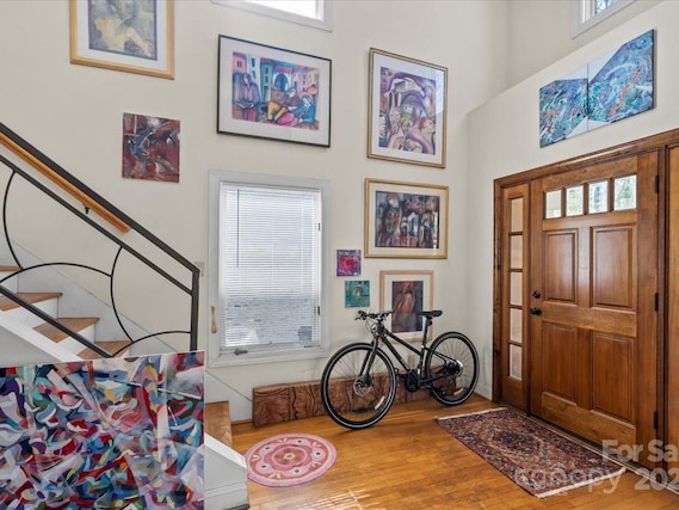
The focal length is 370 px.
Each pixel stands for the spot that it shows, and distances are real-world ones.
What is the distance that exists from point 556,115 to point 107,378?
3.57 meters

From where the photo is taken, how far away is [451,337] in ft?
11.9

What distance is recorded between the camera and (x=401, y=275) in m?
3.64

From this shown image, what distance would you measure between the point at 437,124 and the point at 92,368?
11.7ft

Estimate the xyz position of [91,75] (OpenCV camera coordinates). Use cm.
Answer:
(-181, -131, 271)

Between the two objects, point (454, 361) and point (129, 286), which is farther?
point (454, 361)

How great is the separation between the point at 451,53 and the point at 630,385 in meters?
3.43

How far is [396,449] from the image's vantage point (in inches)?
105

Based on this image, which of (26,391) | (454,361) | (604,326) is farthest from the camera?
(454,361)

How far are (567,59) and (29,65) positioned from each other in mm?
4010

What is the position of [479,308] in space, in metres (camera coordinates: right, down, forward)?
(1.46, 0.56, 3.81)

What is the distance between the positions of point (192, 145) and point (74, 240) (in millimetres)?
1104

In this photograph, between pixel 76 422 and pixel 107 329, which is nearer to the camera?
pixel 76 422

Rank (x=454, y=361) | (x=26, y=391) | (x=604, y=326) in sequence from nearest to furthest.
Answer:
(x=26, y=391)
(x=604, y=326)
(x=454, y=361)

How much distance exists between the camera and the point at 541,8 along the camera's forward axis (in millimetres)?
3822

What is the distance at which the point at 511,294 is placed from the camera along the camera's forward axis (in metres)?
3.48

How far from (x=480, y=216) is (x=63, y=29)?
12.6 feet

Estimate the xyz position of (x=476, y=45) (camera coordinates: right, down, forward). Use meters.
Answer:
(1.51, -2.28, 4.00)

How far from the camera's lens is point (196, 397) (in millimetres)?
1904

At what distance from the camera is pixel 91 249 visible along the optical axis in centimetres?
271

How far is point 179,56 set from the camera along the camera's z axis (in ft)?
9.58

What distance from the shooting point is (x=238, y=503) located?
203 centimetres

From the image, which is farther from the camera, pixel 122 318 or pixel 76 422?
pixel 122 318
